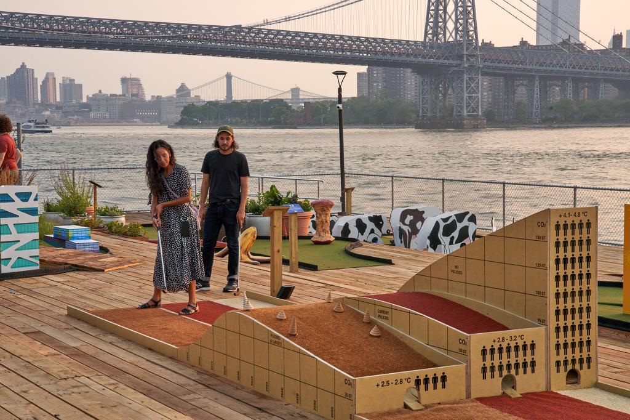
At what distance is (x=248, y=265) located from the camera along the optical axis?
1055 centimetres

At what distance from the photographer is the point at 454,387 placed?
479cm

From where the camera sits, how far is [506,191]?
4081cm

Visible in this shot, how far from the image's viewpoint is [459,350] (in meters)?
4.90

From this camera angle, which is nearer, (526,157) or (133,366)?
(133,366)

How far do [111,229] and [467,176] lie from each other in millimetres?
40930

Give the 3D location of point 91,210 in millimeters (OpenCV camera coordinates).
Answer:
(-3950, 16, 15383)

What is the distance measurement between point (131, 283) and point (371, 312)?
14.3 ft

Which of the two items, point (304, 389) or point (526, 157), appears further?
point (526, 157)

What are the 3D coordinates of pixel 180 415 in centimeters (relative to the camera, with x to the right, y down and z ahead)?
(-72, 110, 466)

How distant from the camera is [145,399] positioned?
4.97m

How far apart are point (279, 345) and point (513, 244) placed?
4.93ft

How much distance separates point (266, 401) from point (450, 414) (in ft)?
3.63

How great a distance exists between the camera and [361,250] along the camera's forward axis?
11.9 m

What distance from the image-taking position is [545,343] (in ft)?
16.5

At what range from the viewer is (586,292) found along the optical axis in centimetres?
508

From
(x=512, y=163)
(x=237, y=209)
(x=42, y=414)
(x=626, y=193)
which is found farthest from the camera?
(x=512, y=163)

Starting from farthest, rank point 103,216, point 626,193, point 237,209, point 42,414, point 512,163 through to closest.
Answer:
point 512,163, point 626,193, point 103,216, point 237,209, point 42,414

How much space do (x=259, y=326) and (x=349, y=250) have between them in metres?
6.65

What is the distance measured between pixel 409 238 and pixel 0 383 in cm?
890

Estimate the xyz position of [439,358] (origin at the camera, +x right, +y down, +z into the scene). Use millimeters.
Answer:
(708, 841, 4949)

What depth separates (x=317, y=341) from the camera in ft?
16.7

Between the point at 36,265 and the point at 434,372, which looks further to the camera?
the point at 36,265
